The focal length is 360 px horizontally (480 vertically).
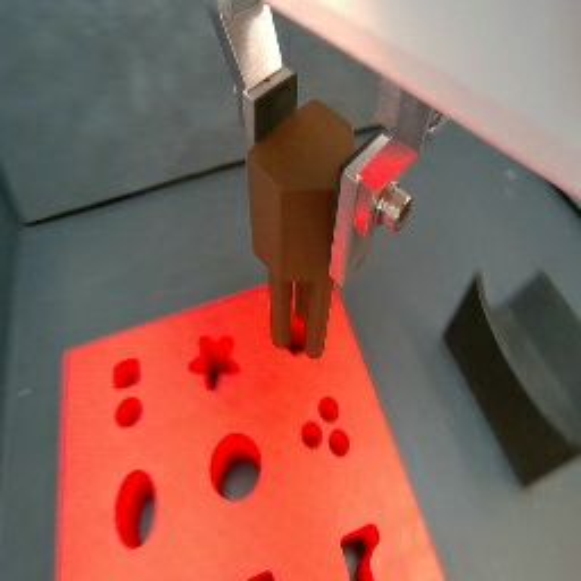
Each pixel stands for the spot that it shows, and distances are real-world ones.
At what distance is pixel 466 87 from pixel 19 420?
380 mm

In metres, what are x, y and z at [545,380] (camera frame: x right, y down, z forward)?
(0.245, 0.061, 0.328)

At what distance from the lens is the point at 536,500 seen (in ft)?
0.943

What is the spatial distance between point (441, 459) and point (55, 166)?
0.464 meters

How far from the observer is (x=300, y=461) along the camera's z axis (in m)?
0.250

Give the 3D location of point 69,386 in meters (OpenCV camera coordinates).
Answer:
(-0.166, 0.055, 0.273)

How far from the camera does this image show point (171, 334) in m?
0.294

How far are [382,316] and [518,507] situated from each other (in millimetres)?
164

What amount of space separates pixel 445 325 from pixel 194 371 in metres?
0.249

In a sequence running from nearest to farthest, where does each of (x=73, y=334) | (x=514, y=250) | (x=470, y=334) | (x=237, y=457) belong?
(x=237, y=457) < (x=470, y=334) < (x=73, y=334) < (x=514, y=250)

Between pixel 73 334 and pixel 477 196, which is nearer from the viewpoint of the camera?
pixel 73 334

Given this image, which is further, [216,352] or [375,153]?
[216,352]

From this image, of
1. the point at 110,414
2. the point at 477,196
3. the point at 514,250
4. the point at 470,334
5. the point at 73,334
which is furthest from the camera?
the point at 477,196

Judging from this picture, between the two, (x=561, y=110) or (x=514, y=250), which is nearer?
(x=561, y=110)

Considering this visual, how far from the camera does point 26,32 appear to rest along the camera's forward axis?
381mm

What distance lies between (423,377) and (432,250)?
0.406ft

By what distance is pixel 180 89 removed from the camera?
1.391 feet

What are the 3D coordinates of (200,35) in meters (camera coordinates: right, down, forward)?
(-0.099, -0.231, 0.420)

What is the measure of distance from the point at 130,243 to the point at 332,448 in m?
0.280

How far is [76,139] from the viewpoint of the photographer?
406 millimetres

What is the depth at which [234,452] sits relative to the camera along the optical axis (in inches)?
10.99

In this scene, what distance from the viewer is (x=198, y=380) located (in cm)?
27.6

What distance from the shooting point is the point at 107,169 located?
1.374 ft
